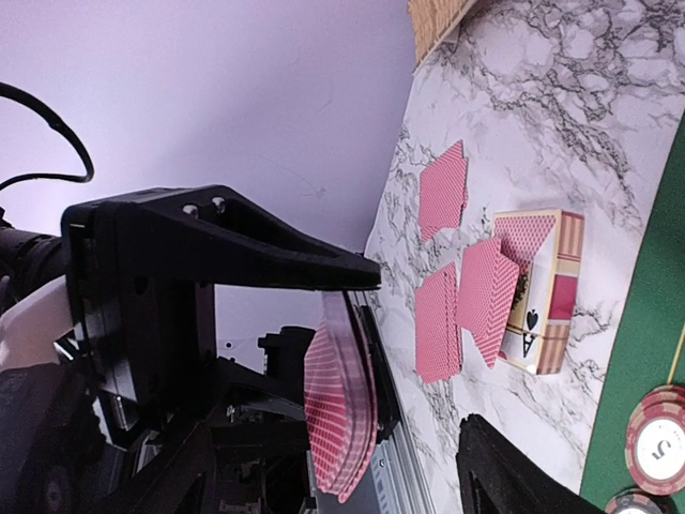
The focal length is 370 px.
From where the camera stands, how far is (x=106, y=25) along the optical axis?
1.241 feet

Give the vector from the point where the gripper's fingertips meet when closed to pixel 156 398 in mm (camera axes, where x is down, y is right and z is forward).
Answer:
(5, -72, 34)

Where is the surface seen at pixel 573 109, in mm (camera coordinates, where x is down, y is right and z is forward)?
(-88, 145, 180)

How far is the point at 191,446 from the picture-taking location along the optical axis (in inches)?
3.06

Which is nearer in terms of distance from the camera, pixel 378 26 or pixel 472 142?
pixel 472 142

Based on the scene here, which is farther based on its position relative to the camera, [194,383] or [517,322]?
[517,322]

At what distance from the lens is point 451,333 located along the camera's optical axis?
29.8 cm

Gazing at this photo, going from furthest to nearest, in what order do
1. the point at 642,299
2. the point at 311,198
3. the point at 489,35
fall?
the point at 311,198
the point at 489,35
the point at 642,299

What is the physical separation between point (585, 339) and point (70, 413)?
21.8 centimetres

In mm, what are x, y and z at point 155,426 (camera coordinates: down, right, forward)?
(75, -77, 136)

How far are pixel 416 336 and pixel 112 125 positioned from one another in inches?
20.12

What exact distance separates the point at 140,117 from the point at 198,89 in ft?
0.325

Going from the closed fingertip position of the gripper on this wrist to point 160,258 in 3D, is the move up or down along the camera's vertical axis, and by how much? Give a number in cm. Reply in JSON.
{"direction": "up", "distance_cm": 5.1}

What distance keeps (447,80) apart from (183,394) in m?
0.369

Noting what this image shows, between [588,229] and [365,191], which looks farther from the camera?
[365,191]

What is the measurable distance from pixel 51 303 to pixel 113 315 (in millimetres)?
24

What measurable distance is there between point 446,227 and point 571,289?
169 millimetres

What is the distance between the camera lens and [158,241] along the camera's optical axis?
96 mm

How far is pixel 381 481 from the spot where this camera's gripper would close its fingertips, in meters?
0.370

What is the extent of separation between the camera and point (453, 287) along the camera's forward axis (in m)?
0.306

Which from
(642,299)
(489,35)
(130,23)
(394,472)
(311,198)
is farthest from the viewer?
(311,198)

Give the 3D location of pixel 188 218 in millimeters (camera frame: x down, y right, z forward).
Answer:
(-10, -42, 101)

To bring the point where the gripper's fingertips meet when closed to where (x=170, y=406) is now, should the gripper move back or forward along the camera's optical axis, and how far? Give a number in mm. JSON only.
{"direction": "forward", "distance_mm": 44}

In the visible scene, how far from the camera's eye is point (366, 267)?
116 millimetres

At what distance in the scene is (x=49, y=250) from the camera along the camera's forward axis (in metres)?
0.125

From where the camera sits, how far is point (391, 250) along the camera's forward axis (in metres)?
0.476

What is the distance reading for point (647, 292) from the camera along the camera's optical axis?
4.93 inches
